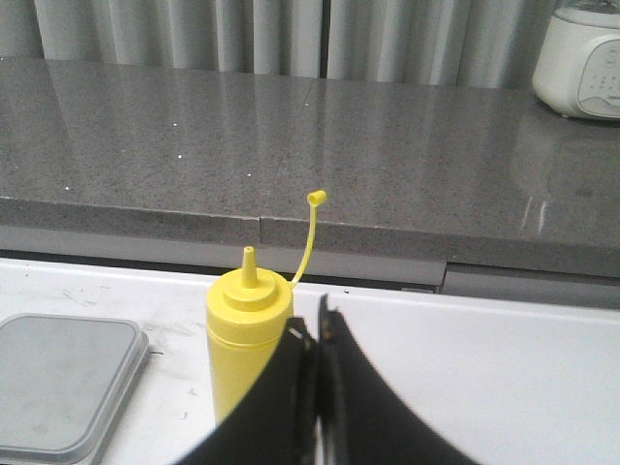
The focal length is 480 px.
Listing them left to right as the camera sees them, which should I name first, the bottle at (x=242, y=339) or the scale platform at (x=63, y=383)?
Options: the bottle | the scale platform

the scale platform

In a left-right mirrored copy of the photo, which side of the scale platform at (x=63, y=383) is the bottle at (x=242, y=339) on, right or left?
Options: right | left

left

